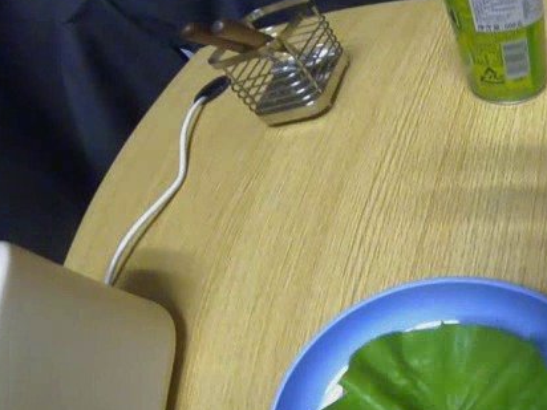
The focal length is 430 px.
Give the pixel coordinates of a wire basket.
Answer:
(283, 61)

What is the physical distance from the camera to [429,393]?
0.181 meters

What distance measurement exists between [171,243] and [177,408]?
0.166 metres

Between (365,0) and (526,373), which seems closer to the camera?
(526,373)

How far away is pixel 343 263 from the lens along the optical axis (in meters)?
0.283

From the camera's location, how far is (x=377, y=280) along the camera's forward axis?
0.261 meters

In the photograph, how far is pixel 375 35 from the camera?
44.3cm

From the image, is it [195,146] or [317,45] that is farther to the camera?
[195,146]

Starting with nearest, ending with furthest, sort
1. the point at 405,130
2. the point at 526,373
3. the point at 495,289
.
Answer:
the point at 526,373, the point at 495,289, the point at 405,130

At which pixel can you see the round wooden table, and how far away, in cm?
(402, 195), 28.8 cm

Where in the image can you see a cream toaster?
(72, 396)

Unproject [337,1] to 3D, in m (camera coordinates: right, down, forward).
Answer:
(0.062, -0.398, 0.672)

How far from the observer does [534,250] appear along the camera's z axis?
213 mm

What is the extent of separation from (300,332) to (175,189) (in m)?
0.240

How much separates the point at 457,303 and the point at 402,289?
0.029 meters

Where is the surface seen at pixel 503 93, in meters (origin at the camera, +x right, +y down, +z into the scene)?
(0.155, -0.101, 0.279)

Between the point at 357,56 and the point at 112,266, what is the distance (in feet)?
1.103

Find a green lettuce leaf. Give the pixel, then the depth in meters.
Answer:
[457,396], 0.172 meters

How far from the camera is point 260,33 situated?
0.961 ft

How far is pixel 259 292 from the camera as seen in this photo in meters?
0.310

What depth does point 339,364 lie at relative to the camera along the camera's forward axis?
0.224 metres
